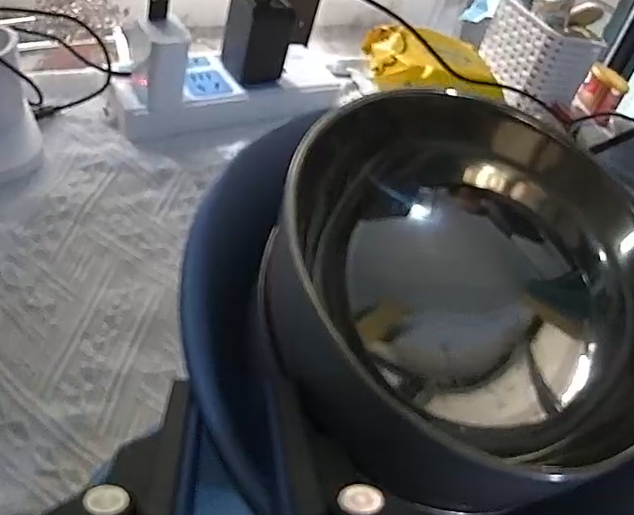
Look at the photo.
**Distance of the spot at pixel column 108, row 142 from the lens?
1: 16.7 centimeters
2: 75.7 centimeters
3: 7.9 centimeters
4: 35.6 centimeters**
4

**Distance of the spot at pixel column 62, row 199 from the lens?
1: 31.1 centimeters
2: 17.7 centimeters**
1

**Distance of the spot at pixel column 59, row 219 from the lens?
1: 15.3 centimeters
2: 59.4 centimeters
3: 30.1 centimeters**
3

